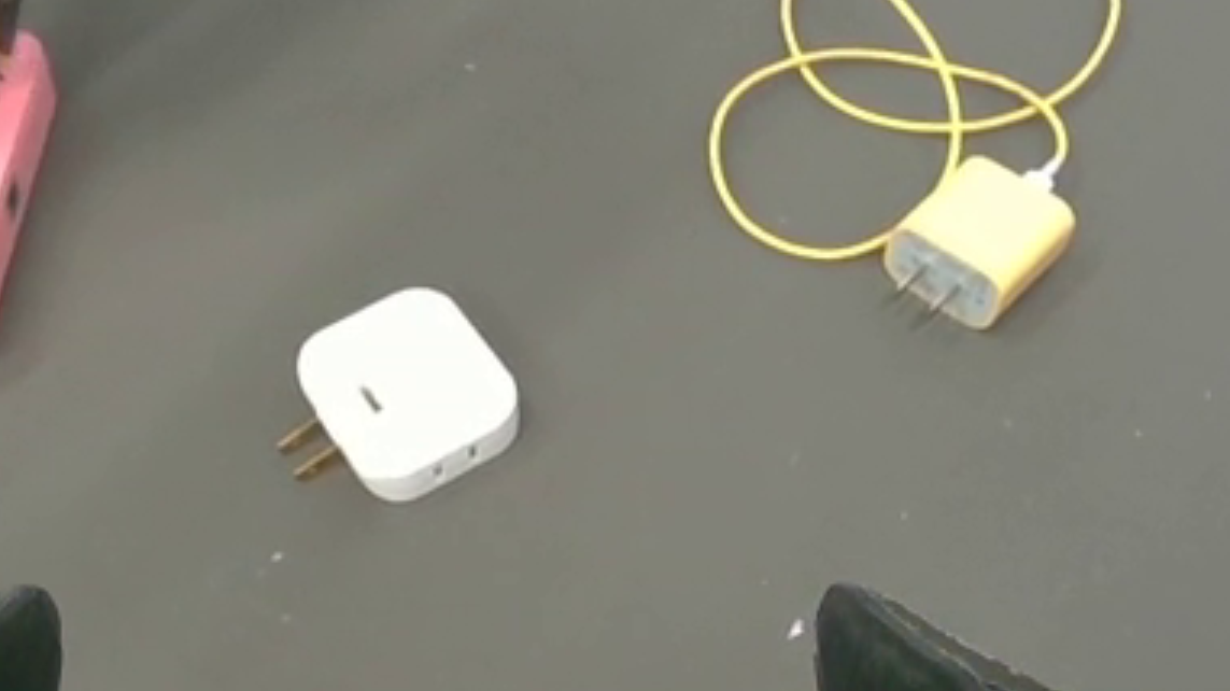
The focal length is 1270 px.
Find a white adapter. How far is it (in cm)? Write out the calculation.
Position in the image: (414, 398)
Opposite edges: (323, 441), (489, 348)
Span in pixels = √((489 - 323)² + (441 - 348)²) = 190 px
Physical span ≈ 6.1 cm
Distance = focal length × physical span / span in pixels = 1270 × 6.1 / 190 = 40.8 cm
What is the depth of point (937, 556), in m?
0.37
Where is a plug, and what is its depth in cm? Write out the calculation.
Position in the image: (989, 234)
Opposite edges: (922, 298), (1045, 174)
Span in pixels = √((1045 - 922)² + (298 - 174)²) = 175 px
Physical span ≈ 5.6 cm
Distance = focal length × physical span / span in pixels = 1270 × 5.6 / 175 = 40.6 cm
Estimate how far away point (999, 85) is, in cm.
47.3
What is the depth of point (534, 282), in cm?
44.2
